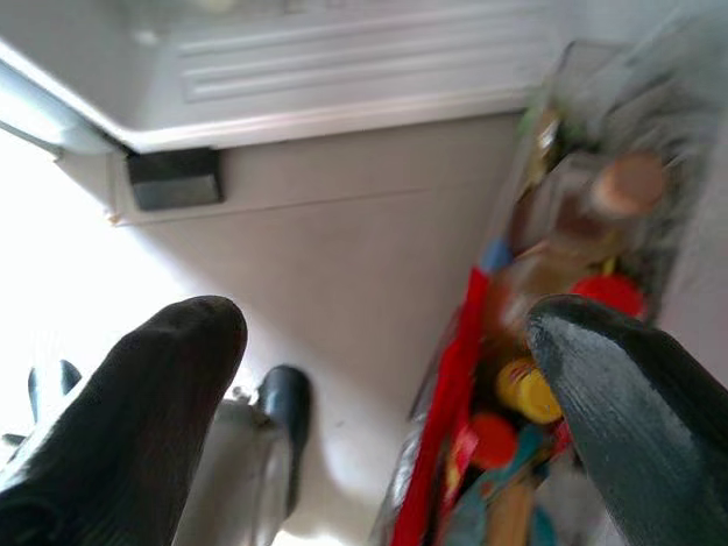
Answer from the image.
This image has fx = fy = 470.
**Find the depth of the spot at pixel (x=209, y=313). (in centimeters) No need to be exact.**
It's about 9 centimeters away.

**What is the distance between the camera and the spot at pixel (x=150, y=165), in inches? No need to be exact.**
About 24 inches from the camera.

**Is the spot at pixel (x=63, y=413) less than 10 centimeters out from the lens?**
yes

